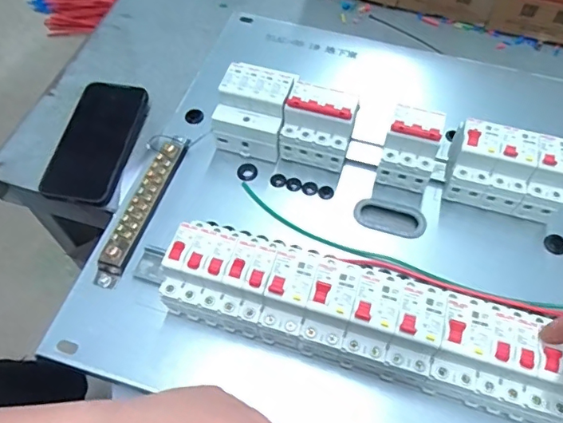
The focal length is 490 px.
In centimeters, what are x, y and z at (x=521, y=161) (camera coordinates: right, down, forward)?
(23.4, -4.9, 47.6)

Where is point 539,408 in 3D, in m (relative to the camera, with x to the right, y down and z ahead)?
(0.198, 0.151, 0.375)

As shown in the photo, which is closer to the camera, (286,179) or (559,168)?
(559,168)

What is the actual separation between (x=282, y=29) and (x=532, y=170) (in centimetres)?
39.6

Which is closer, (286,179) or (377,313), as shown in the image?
(377,313)

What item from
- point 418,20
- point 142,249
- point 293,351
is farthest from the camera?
point 418,20

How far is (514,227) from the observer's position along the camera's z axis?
20.50 inches

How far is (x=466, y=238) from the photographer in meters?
0.528

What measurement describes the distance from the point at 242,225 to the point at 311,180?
9.7cm

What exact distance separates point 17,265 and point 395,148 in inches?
31.19

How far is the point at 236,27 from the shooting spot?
0.698 m

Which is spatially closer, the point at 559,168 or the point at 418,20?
the point at 559,168

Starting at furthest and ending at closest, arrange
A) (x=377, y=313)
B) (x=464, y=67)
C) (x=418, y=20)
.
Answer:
(x=418, y=20)
(x=464, y=67)
(x=377, y=313)

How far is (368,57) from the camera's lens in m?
0.664

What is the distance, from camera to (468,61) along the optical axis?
67.1 cm

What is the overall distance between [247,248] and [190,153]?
189 mm

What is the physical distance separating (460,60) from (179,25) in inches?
15.88

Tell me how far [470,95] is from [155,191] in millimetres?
426

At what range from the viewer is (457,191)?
51.2 centimetres

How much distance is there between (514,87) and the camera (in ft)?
2.116

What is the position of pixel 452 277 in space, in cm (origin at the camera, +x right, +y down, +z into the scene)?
(18.4, 7.1, 52.4)

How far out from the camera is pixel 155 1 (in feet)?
2.471

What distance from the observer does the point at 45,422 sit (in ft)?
0.826
